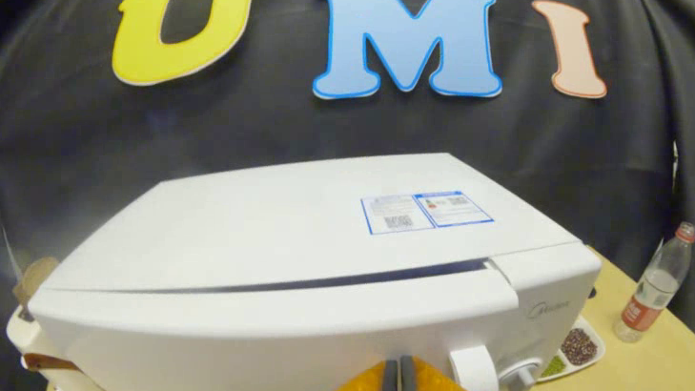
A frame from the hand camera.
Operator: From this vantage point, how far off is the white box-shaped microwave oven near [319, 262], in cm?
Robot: 16
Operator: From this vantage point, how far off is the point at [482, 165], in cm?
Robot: 56
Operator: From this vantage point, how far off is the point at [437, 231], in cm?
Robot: 19
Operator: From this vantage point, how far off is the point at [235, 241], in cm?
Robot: 20
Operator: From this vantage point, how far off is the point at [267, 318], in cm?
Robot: 13
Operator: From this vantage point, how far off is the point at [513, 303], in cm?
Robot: 13
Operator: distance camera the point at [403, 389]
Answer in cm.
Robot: 10
